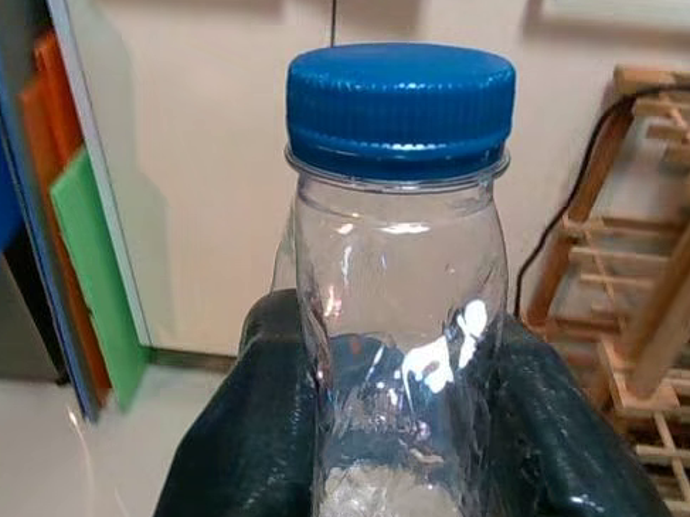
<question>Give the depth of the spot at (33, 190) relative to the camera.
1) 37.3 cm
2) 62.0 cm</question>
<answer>2)</answer>
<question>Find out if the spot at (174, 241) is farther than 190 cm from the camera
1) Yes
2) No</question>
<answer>2)</answer>
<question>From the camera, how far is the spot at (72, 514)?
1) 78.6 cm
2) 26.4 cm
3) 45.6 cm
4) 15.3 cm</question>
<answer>1)</answer>
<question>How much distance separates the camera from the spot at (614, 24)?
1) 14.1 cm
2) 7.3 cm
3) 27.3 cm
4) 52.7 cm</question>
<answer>4)</answer>
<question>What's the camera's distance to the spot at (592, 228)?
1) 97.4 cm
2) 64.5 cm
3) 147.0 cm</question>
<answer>2)</answer>
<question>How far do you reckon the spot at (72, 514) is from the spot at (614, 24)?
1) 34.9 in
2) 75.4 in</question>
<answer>1)</answer>
